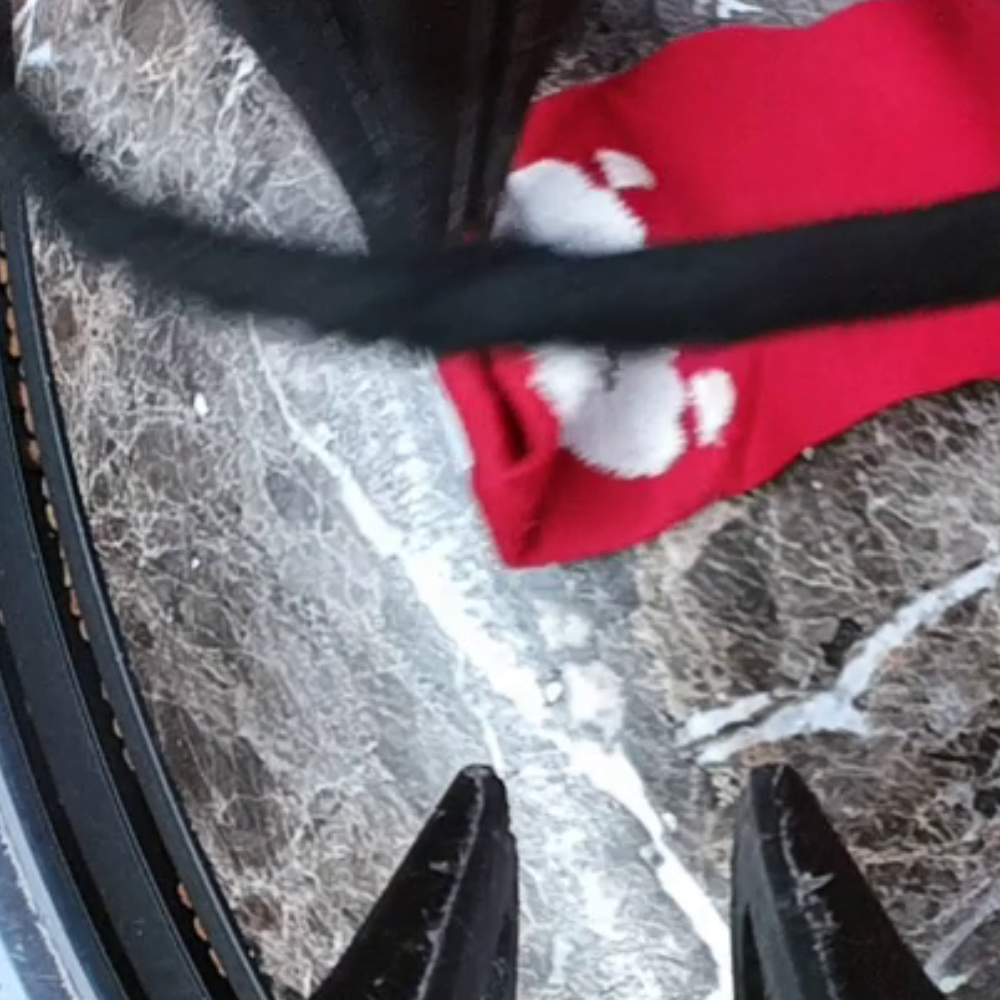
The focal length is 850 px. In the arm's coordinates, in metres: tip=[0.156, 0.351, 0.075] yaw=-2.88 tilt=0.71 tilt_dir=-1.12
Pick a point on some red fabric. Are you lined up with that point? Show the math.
Red fabric: at (911, 100)
Going straight down, the gripper lands at: (694, 717)
Offset right in the image: about 0.043 m
Offset up in the image: about 0.111 m
Image right, in the arm's axes = (cos(yaw), sin(yaw)) = (cos(-2.88), sin(-2.88)) = (-0.966, -0.259)
Image up, in the arm's axes = (-sin(yaw), cos(yaw)) = (0.259, -0.966)
Move = offset right * image right + offset up * image up = 0.043 * (-0.966, -0.259) + 0.111 * (0.259, -0.966) = (-0.013, -0.118) m
Goal = tip + move = (0.156, 0.351) + (-0.013, -0.118) = (0.143, 0.233) m
Distance to move = sqrt((-0.013)^2 + (-0.118)^2) = 0.119 m
Lined up (within 0.02 m)? 0.119 >= 0.02, so no
